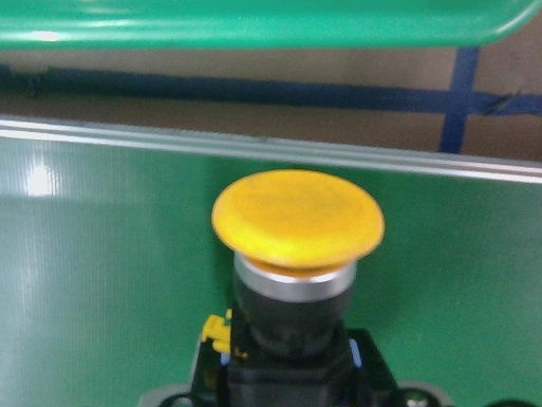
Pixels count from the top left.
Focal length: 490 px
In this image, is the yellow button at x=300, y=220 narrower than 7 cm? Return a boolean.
true

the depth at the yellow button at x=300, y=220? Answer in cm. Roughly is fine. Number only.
12

